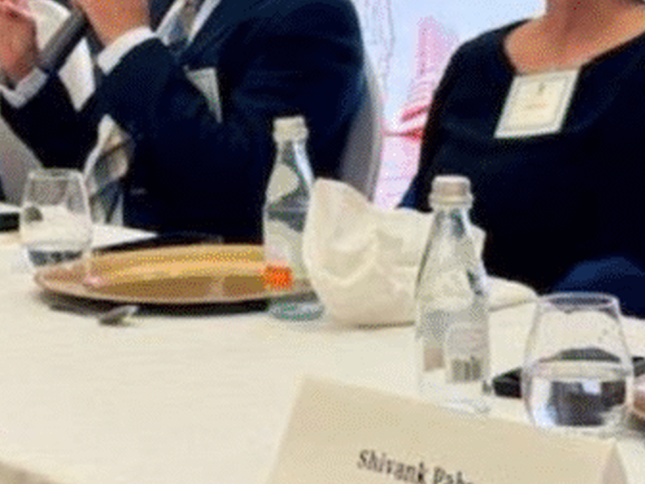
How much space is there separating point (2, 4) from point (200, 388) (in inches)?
64.5

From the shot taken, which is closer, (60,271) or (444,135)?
(60,271)

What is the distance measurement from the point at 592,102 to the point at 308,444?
4.28 feet

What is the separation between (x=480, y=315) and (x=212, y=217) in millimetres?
1509

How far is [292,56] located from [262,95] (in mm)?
70

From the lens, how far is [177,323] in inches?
84.4

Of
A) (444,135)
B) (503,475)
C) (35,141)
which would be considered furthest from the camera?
(35,141)

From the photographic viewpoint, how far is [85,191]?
2.38 m

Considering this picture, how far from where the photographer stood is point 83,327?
214cm

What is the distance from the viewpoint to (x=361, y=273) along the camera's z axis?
207 centimetres

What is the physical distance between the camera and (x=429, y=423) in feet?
4.49

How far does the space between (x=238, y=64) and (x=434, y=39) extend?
1582mm

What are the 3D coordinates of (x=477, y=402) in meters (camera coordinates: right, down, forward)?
(0.10, 0.11, 1.73)

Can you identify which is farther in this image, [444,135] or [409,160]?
[409,160]

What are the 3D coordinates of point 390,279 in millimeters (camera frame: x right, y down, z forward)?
(56, 31, 2084)

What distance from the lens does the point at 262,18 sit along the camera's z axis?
3.30 m

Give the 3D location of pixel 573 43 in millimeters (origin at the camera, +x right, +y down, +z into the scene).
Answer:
(273, -218, 2778)

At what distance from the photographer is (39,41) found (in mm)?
3766

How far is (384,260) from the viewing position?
2.08 meters

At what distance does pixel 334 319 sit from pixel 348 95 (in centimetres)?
117

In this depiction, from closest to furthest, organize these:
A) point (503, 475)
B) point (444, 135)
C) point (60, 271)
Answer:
point (503, 475)
point (60, 271)
point (444, 135)

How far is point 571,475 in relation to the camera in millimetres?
1285
